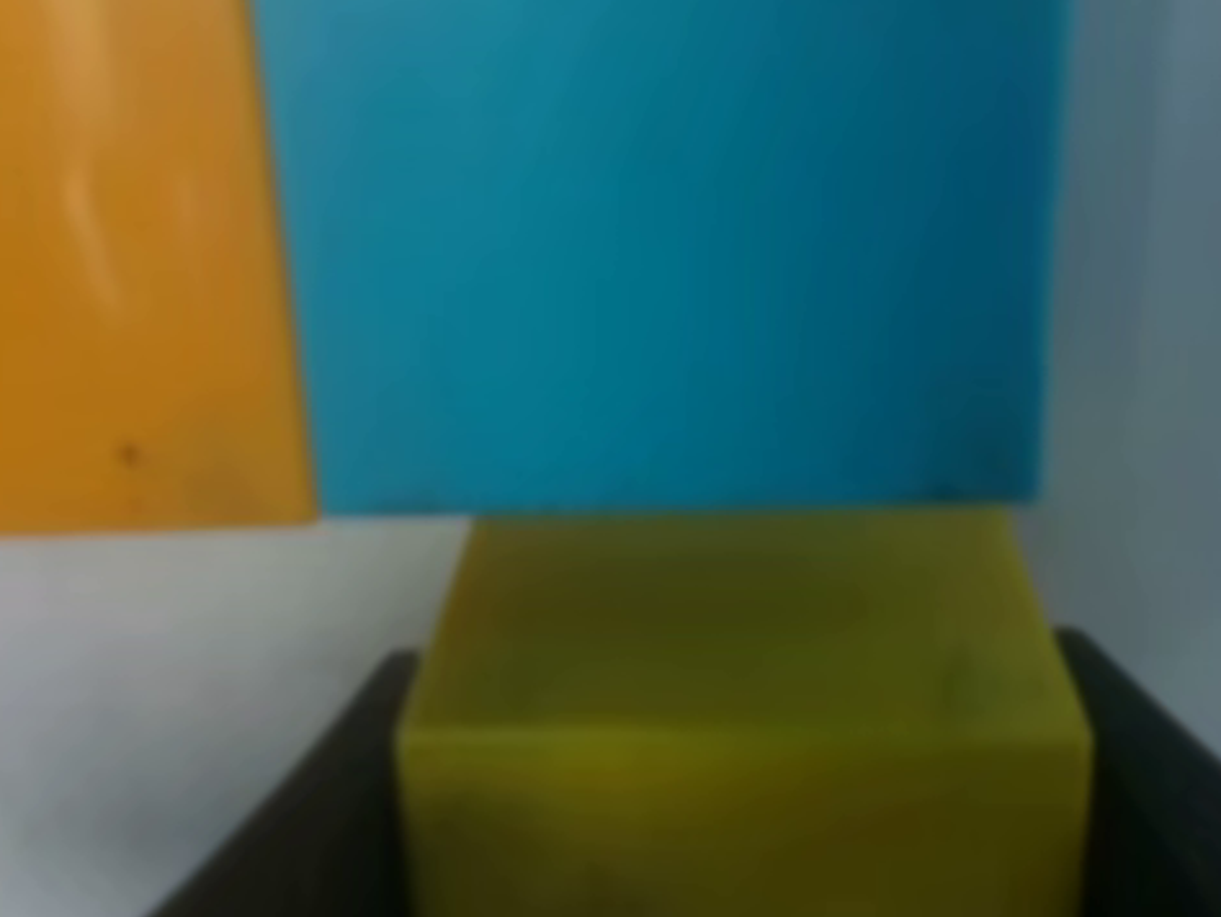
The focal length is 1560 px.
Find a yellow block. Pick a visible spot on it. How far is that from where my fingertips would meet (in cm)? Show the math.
Where the fingertips would meet: pixel (699, 717), depth ≈ 12.0 cm
Yellow block: pixel (740, 735), depth ≈ 9.7 cm
Forward = object depth - fingertip depth = 9.7 - 12.0 = -2.3 cm
Right of the fingertips ≈ 0.2 cm
Down from the fingertips ≈ -0.5 cm
Total distance = sqrt(forward^2 + right^2 + down^2) = sqrt((-2.3)^2 + 0.2^2 + (-0.5)^2) = 2.4 cm
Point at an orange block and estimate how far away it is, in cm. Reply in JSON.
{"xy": [60, 142], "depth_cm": 8.3}
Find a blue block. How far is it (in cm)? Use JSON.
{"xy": [663, 117], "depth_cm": 8.1}
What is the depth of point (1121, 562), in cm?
14.7
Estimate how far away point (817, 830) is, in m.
0.10
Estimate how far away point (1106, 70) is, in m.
0.13
